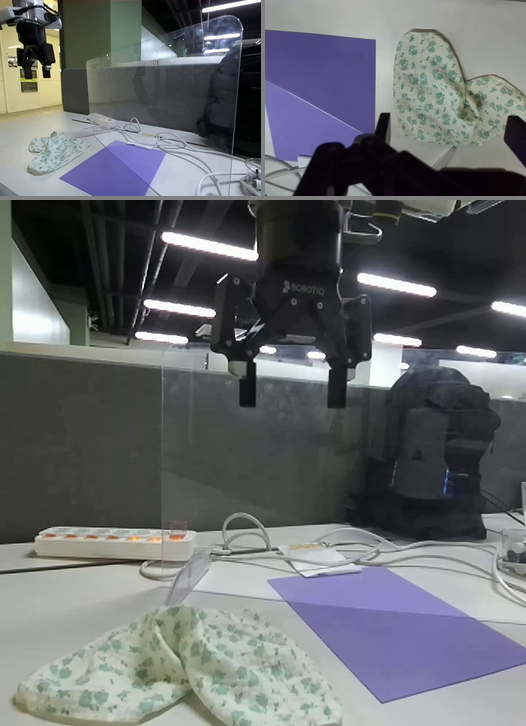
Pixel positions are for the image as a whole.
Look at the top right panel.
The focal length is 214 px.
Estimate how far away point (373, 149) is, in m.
0.109
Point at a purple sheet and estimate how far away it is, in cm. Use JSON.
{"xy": [317, 67], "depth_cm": 46.3}
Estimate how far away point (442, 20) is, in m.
0.415
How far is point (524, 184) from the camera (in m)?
0.077
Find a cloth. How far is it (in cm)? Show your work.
Pixel: (429, 88)
Edge pixels: (393, 64), (495, 136)
Apparent size = sqrt((495 - 393)^2 + (136 - 64)^2) = 125 px
Actual size: about 28.3 cm
Distance = focal length * actual size / apparent size = 214 * 28.3 / 125 = 48.4 cm
